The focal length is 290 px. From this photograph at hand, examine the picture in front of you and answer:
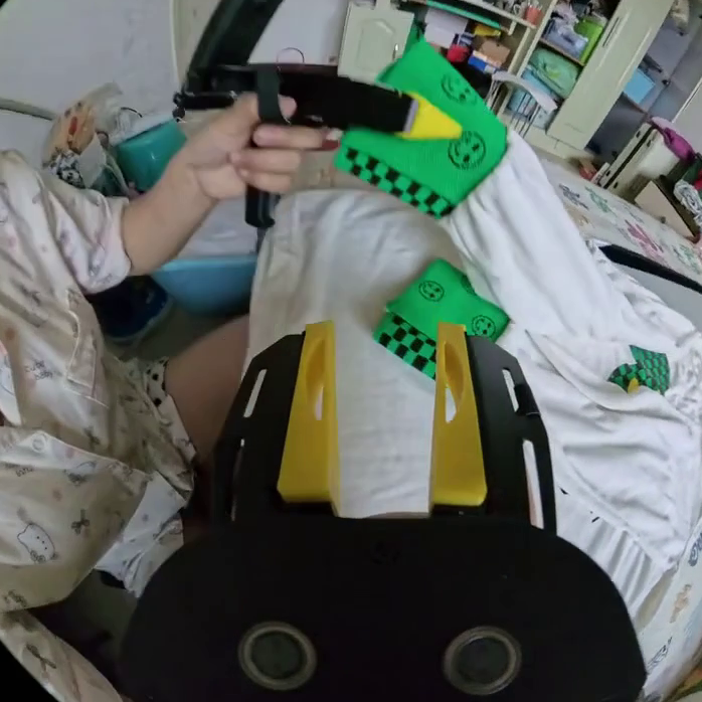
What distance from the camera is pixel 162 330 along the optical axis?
1.258 metres

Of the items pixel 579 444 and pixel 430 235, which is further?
pixel 430 235

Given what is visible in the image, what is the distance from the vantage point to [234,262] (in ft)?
3.196

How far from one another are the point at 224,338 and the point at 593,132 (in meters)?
5.245

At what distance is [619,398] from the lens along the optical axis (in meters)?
0.363

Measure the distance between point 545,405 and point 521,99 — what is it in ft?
14.580

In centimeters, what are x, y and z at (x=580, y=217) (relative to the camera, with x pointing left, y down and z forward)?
(-70.2, -40.5, 63.0)

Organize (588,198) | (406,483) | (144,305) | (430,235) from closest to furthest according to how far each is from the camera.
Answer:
1. (406,483)
2. (430,235)
3. (588,198)
4. (144,305)

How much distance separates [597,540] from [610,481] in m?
0.103

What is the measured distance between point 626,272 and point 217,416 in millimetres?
1309

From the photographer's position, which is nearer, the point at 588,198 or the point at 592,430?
the point at 592,430

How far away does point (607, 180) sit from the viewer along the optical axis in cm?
236.3

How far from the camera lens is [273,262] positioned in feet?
1.401

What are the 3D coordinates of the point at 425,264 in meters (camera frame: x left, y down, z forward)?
(-0.123, -0.144, 0.446)

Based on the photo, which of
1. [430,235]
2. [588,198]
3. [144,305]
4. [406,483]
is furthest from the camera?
[144,305]

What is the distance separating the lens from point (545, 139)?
108.94 inches

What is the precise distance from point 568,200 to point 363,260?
2.646ft

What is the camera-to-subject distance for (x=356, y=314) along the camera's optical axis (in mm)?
403

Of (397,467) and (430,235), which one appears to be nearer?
(397,467)

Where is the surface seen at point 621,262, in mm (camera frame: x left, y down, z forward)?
(-835, -263, 601)

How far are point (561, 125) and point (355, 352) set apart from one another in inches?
188.22

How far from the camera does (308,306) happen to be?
0.399 m

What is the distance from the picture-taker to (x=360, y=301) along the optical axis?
0.412 metres
